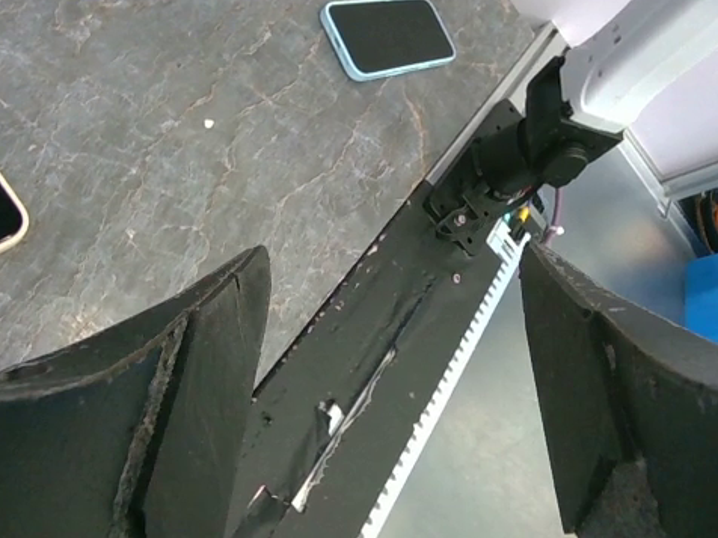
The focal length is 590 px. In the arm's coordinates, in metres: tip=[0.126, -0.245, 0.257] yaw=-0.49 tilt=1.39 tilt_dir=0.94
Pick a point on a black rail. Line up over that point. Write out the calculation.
Black rail: at (362, 348)
Spot straight below the gripper: (121, 375)
Gap right in the picture ≈ 0.164 m
Gap up in the picture ≈ 0.034 m
Picture right, in the arm's axes = (cos(yaw), sin(yaw)) = (cos(-0.49), sin(-0.49)) = (0.882, -0.471)
Picture up, in the arm's axes = (-sin(yaw), cos(yaw)) = (0.471, 0.882)
Move = gap right · picture right + gap up · picture up = 0.164 · (0.882, -0.471) + 0.034 · (0.471, 0.882) = (0.161, -0.047) m
Goal = tip + move = (0.126, -0.245) + (0.161, -0.047) = (0.287, -0.292) m
Distance to move = √(0.161² + (-0.047)²) = 0.168 m
Lined up to begin with (within 0.02 m)? 0.168 ≥ 0.02, so no
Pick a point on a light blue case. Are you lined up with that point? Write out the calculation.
Light blue case: at (389, 35)
Spot straight below the gripper: (121, 375)
Gap right in the picture ≈ 0.176 m
Gap up in the picture ≈ 0.325 m
Picture right, in the arm's axes = (cos(yaw), sin(yaw)) = (cos(-0.49), sin(-0.49)) = (0.882, -0.471)
Picture up, in the arm's axes = (-sin(yaw), cos(yaw)) = (0.471, 0.882)
Move = gap right · picture right + gap up · picture up = 0.176 · (0.882, -0.471) + 0.325 · (0.471, 0.882) = (0.308, 0.204) m
Goal = tip + move = (0.126, -0.245) + (0.308, 0.204) = (0.434, -0.041) m
Distance to move = √(0.308² + 0.204²) = 0.369 m
Lined up (within 0.02 m)? 0.369 ≥ 0.02, so no
